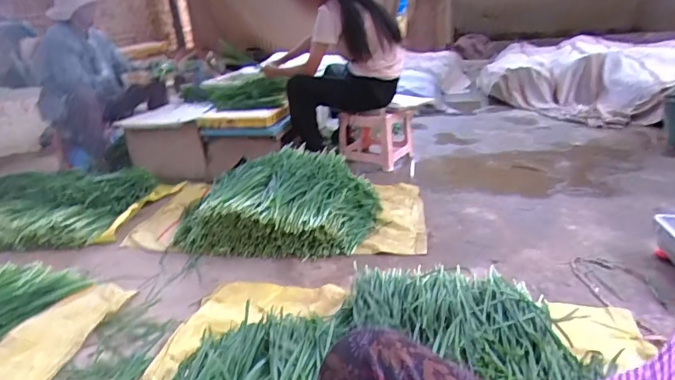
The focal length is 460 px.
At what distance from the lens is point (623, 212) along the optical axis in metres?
1.51

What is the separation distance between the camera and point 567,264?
4.147ft

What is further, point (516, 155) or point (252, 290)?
point (516, 155)

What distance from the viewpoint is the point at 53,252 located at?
4.628 feet

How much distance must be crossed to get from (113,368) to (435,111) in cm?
231.5

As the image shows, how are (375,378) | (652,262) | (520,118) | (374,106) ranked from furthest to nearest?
1. (520,118)
2. (374,106)
3. (652,262)
4. (375,378)

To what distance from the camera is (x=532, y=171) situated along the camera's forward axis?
1.96m

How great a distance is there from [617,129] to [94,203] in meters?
2.50

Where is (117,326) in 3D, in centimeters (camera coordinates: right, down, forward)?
(-52.8, 32.7, 111.4)

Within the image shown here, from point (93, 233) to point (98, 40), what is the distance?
1.09m

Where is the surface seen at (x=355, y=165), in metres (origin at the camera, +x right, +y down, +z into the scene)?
(0.073, -0.101, 1.940)

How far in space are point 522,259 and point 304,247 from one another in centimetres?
61.8

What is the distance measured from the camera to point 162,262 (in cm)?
137.7

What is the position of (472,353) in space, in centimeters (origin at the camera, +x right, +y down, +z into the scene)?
(23.8, 28.7, 81.7)

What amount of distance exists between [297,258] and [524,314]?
2.118 feet

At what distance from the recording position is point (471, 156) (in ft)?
7.50

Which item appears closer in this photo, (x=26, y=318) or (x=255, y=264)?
(x=26, y=318)

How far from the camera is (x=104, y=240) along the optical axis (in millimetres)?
1519

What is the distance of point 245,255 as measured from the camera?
142.9cm

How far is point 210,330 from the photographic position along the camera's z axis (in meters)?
1.05

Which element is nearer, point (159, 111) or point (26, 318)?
point (26, 318)

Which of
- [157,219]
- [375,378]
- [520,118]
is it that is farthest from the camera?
[520,118]

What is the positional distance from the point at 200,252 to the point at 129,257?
0.21 m
